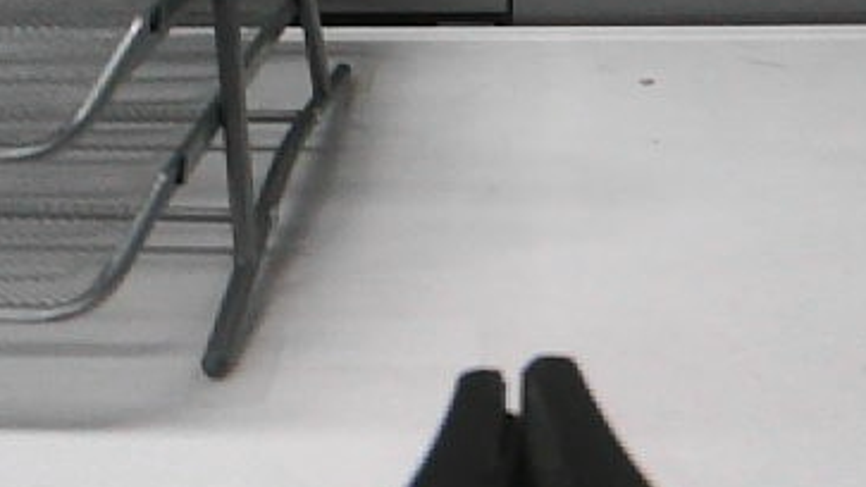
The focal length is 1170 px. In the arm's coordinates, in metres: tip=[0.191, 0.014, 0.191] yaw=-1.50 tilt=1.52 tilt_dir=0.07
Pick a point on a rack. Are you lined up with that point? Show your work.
Rack: at (22, 158)
Going straight down, the gripper lands: below the image
Offset right in the image ~ -0.160 m
Offset up in the image ~ 0.246 m
Image right, in the arm's axes = (cos(yaw), sin(yaw)) = (cos(-1.50), sin(-1.50)) = (0.071, -0.997)
Image up, in the arm's axes = (-sin(yaw), cos(yaw)) = (0.997, 0.071)
Move = offset right * image right + offset up * image up = -0.160 * (0.071, -0.997) + 0.246 * (0.997, 0.071) = (0.234, 0.177) m
Goal = tip + move = (0.191, 0.014) + (0.234, 0.177) = (0.425, 0.191) m
Length of the move = sqrt(0.234**2 + 0.177**2) = 0.293 m
Lined up (within 0.02 m)? 0.293 >= 0.02, so no
